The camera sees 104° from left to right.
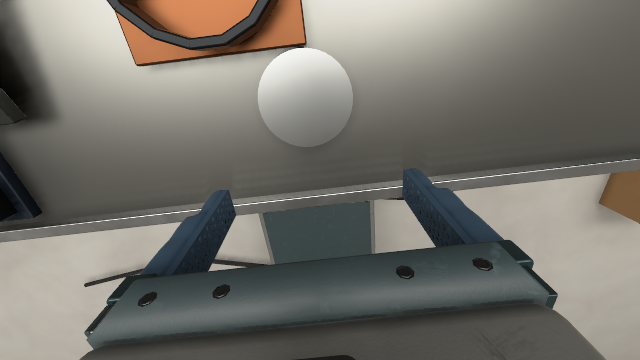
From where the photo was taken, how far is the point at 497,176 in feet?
0.885

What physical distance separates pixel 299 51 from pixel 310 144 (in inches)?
3.34

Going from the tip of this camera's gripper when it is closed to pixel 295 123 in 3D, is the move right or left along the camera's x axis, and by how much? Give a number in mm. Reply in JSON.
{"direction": "left", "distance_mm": 22}

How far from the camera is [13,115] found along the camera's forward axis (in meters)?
0.222

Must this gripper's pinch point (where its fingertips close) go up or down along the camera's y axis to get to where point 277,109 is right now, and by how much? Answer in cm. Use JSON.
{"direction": "up", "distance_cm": 7.6}

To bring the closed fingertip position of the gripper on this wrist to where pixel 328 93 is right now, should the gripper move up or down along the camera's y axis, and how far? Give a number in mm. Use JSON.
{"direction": "up", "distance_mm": 90}

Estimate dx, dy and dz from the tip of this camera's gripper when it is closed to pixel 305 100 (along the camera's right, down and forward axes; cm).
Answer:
(-1.2, -8.4, 7.4)

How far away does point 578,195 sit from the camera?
1221 millimetres

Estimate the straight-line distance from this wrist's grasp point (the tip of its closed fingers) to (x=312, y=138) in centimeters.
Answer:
10.3

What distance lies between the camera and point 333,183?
0.284m

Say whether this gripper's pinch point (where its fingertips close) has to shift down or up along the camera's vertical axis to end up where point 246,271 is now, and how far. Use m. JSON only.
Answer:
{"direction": "down", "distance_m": 0.019}

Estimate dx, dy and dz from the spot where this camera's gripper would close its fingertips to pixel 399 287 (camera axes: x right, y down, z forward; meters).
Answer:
(0.022, 0.019, -0.100)

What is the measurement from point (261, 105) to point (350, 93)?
0.085 m

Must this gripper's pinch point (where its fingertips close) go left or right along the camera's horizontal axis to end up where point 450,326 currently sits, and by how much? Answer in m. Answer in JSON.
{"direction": "right", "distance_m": 0.029}

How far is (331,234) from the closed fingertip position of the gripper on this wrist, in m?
0.831

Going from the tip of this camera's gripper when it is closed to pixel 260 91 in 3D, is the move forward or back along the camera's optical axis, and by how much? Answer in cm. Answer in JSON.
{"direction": "forward", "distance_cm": 6.9}

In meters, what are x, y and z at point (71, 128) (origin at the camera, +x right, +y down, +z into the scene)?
(-0.248, -0.051, 0.250)

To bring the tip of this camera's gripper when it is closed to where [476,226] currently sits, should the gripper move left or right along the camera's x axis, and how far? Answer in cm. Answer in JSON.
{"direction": "right", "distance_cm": 6.4}

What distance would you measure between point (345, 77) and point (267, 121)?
0.085 m

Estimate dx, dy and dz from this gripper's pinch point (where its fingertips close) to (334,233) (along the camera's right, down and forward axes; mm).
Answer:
(58, 198, 804)
